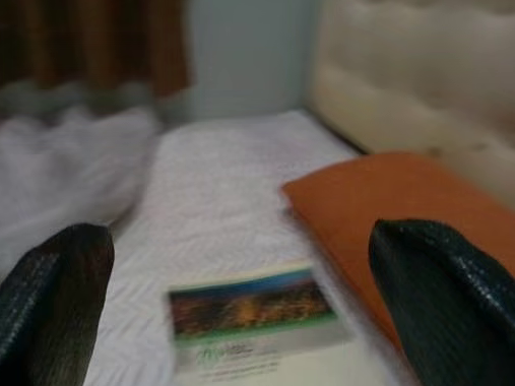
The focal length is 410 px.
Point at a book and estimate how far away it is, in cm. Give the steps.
Pixel: (274, 371)
Opposite edges: (177, 375), (369, 354)
Size in pixels = √((369 - 177)² + (375 - 354)²) = 193 px
Real size ≈ 20.3 cm
Depth = focal length · real size / size in pixels = 410 · 20.3 / 193 = 43.1 cm
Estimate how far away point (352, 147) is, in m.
0.91
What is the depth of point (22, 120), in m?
0.98
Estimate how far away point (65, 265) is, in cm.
7.4
